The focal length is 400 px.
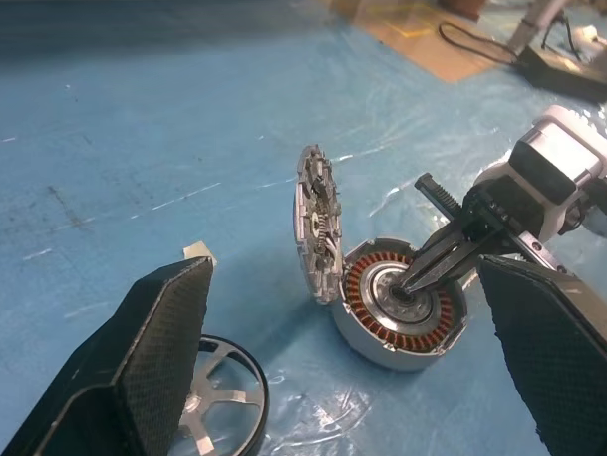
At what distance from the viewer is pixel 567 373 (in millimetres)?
68

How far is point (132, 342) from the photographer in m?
0.063

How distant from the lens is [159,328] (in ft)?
0.233

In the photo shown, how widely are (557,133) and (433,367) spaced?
172 mm

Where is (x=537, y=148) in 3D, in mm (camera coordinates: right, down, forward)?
(129, -44, 216)

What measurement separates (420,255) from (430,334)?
2.09 inches

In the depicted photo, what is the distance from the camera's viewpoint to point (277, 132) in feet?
1.426

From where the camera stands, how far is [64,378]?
60 mm

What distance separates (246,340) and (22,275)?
0.146 meters

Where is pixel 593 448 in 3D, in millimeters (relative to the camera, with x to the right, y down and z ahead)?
(46, 35, 62)

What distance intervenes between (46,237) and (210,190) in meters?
0.129

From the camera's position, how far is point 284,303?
28.1 cm

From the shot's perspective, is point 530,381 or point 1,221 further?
point 1,221

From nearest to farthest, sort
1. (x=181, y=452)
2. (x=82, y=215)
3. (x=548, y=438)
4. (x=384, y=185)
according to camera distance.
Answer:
(x=548, y=438) → (x=181, y=452) → (x=82, y=215) → (x=384, y=185)

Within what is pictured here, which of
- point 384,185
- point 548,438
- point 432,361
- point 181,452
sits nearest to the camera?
point 548,438

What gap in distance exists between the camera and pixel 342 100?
52.9 cm

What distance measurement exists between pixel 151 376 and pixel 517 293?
0.247 feet

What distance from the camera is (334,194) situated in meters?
0.248

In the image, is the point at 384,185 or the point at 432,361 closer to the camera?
the point at 432,361

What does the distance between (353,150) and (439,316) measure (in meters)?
0.244

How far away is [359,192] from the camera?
40.1cm

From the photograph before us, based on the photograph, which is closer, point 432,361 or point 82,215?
point 432,361

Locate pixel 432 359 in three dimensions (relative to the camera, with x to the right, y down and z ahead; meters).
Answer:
(0.081, 0.084, 0.247)
